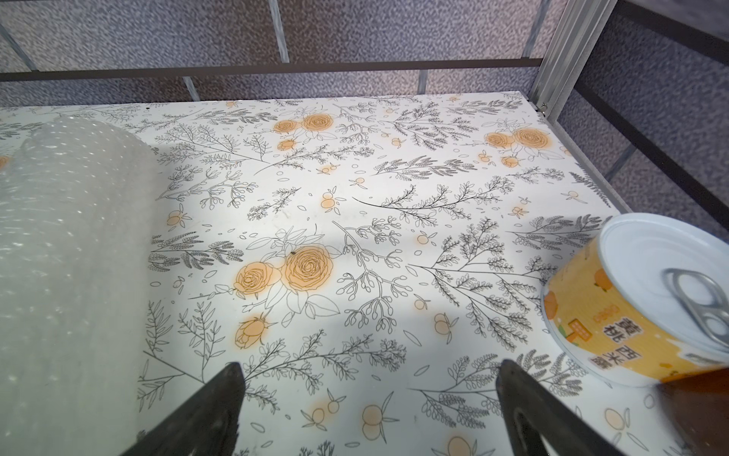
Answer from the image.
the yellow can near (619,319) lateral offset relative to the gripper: 13 centimeters to the right
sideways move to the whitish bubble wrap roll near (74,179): 19 centimeters to the left
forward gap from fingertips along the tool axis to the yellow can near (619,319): 4 centimeters
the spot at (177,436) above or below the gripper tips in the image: below
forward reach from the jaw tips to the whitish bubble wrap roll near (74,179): 10 centimeters
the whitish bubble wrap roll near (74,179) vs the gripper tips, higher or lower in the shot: higher
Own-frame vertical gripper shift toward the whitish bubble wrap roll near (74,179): up
